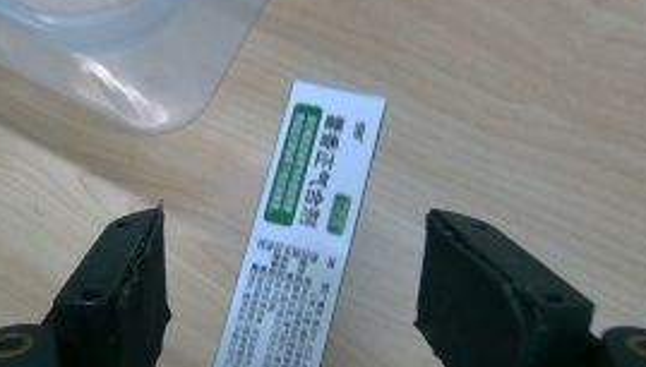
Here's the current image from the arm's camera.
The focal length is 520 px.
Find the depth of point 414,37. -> about 0.266 m
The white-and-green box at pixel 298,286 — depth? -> about 0.138 m
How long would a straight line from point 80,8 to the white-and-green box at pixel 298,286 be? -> about 0.203 m
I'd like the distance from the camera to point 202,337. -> about 0.222 m
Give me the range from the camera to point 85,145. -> about 0.238 m
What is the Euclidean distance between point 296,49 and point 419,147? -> about 0.076 m
